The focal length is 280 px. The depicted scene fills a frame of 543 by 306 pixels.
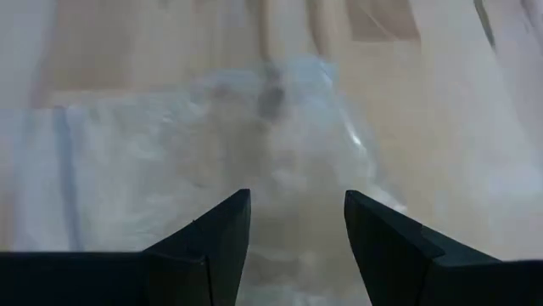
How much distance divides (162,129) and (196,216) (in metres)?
0.051

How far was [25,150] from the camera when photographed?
14.1 cm

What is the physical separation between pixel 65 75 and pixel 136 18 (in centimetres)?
5.4

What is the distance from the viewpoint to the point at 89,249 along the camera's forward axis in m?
0.128

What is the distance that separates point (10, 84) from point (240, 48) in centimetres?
13.1

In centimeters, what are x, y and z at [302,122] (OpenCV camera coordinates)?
(1.6, -1.8, 15.4)

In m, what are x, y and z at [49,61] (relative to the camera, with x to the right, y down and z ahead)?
(-0.131, -0.055, 0.158)

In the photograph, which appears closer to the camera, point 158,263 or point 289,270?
point 158,263

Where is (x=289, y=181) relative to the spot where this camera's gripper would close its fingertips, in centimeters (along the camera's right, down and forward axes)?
(-0.2, -0.6, 3.3)

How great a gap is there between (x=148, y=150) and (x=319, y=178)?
92 millimetres

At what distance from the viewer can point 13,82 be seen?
0.153 m

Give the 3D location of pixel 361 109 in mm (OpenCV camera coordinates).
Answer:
(50, -27, 158)

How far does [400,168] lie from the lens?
148mm

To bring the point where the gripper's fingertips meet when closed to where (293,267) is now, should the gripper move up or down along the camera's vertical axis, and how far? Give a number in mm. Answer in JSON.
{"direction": "down", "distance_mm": 34}

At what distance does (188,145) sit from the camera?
0.480 ft

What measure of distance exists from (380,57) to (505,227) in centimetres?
11.6

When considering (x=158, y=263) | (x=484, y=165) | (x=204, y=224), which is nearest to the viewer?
(x=158, y=263)

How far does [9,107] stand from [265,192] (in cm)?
14.7

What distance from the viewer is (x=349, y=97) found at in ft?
0.526

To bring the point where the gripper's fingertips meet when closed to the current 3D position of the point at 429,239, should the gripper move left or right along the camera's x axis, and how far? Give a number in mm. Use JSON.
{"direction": "right", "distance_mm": 27}

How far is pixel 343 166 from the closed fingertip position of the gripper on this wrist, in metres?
0.048

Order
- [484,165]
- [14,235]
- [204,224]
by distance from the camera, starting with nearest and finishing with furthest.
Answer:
[204,224]
[14,235]
[484,165]

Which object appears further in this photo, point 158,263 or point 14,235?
point 14,235

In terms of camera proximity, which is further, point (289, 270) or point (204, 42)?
point (204, 42)

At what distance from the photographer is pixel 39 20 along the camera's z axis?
0.547ft

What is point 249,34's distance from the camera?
0.171m

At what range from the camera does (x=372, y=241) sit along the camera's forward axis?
3.20 inches
